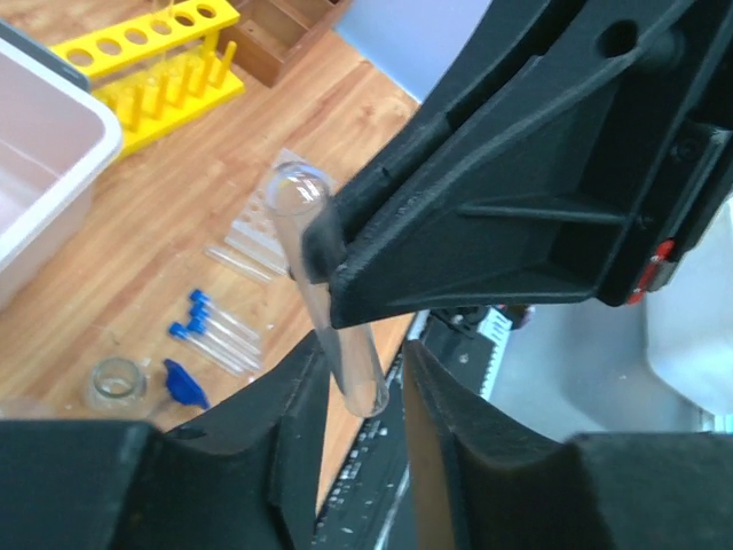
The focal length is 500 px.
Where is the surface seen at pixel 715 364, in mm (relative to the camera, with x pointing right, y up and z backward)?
(512, -132, -718)

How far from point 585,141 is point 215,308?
0.43 m

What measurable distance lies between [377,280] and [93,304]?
429mm

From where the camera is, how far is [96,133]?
0.38m

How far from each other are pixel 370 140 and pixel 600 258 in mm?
617

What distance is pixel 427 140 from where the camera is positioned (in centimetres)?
11.0

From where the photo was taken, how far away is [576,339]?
74.1cm

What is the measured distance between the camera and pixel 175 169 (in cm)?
54.7

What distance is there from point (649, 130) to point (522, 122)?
0.04m

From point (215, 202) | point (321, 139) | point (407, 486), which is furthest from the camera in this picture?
point (321, 139)

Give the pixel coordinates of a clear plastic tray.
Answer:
(255,235)

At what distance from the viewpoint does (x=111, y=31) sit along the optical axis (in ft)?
1.55

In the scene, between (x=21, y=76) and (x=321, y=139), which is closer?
(x=21, y=76)

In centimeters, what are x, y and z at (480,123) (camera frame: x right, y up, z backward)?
(2.4, 3.2, -10.4)

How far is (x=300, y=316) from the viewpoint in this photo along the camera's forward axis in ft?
1.78

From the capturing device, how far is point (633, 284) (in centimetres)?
13.1

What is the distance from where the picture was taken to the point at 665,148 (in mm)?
116

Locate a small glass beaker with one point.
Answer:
(116, 384)

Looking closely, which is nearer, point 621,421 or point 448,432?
point 448,432
